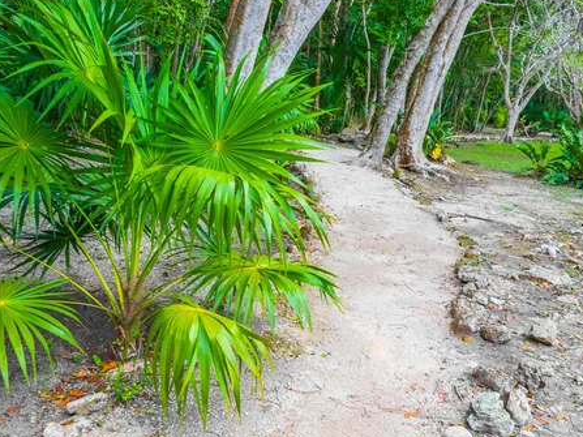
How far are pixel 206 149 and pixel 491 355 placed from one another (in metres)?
2.30

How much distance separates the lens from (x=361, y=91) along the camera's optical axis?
59.7 ft

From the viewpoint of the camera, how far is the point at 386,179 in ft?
30.0

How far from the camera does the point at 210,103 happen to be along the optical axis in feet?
7.85

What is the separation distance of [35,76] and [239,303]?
2.35 meters

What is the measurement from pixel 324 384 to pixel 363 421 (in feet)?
1.20

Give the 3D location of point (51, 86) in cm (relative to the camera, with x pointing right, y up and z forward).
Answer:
(-195, 107, 435)

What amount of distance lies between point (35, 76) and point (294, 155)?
2347 millimetres

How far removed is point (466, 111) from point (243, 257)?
96.9ft

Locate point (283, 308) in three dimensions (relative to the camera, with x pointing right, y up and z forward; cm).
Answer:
(-5, -66, 388)

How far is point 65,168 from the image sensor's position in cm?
254

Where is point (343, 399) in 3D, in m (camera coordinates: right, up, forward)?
(0.28, -0.97, 2.84)

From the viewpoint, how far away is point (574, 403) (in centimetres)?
286

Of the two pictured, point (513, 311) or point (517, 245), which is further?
point (517, 245)

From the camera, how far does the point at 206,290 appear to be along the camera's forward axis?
4.02 meters

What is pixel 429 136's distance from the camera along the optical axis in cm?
1296

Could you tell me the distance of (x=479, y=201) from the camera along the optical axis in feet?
27.9

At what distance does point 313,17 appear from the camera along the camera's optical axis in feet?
17.2

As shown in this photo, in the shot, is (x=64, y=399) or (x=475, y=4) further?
(x=475, y=4)

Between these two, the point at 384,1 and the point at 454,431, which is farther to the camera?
the point at 384,1

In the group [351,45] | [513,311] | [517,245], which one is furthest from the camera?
[351,45]

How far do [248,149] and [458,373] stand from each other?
1916mm

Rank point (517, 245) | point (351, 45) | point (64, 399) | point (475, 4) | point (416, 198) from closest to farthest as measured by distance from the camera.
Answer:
point (64, 399), point (517, 245), point (416, 198), point (475, 4), point (351, 45)
